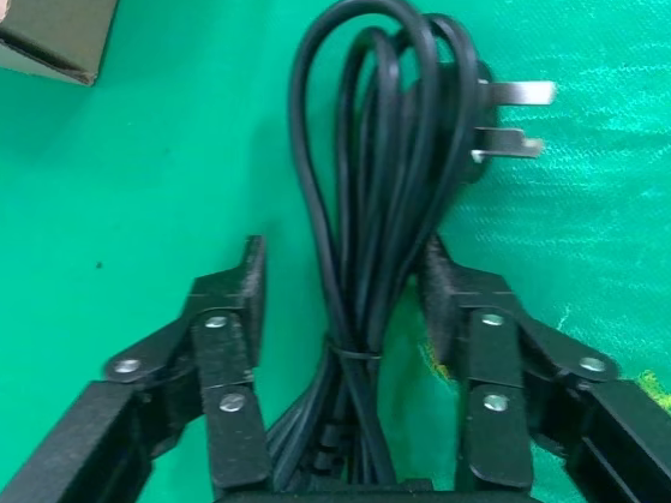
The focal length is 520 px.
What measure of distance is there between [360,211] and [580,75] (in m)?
0.088

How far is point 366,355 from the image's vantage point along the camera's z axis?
0.161 metres

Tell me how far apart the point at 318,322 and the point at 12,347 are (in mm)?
148

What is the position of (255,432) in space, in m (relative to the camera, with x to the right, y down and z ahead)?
(-0.014, 0.032, 0.091)

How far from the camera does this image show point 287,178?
0.201 meters

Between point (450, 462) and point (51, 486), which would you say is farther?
point (450, 462)

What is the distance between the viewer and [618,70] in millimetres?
174

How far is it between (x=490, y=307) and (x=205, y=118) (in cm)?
13.8

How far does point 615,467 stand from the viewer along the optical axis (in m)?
0.097

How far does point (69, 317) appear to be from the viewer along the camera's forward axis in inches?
8.89

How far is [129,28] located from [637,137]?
199mm

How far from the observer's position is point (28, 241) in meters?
0.230

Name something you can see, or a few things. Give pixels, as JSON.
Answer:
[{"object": "data cable", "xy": [385, 180]}]

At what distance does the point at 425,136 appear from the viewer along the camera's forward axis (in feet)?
0.485

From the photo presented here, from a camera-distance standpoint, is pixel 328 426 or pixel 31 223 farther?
pixel 31 223

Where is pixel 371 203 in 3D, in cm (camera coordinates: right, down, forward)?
(1.1, -1.4, 15.8)

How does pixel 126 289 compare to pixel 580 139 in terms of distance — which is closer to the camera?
pixel 580 139

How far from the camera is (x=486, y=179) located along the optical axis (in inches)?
7.24
